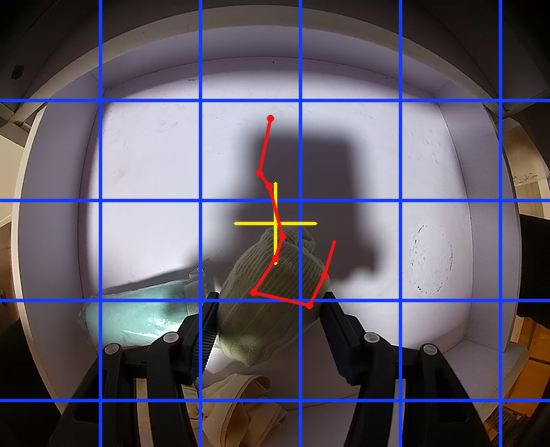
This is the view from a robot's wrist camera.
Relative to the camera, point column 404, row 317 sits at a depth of 14.7 centimeters.
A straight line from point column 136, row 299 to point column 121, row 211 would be 6.8 centimeters long.
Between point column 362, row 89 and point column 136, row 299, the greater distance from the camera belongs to point column 362, row 89.
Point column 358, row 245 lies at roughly 14.6 centimeters from the camera.
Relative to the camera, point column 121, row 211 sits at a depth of 13.4 centimeters.
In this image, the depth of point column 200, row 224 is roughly 13.8 centimeters.
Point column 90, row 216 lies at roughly 13.0 centimeters from the camera.
